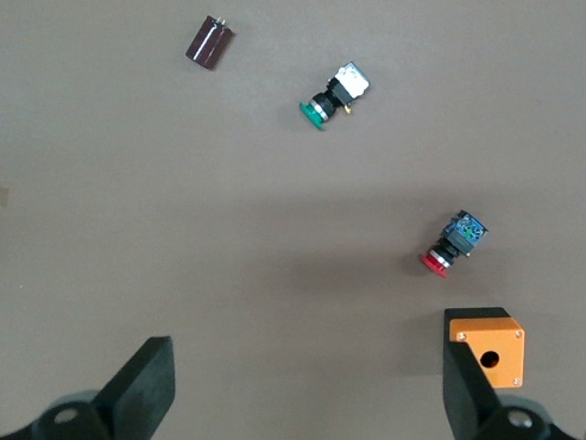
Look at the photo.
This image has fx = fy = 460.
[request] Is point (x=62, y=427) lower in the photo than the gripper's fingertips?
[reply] yes
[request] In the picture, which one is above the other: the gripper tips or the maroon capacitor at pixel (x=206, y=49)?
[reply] the maroon capacitor at pixel (x=206, y=49)
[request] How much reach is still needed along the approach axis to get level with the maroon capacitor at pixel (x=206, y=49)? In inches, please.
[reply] 14.3
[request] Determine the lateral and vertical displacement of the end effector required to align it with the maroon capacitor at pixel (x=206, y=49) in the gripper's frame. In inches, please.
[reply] left by 5.4 / up by 6.5
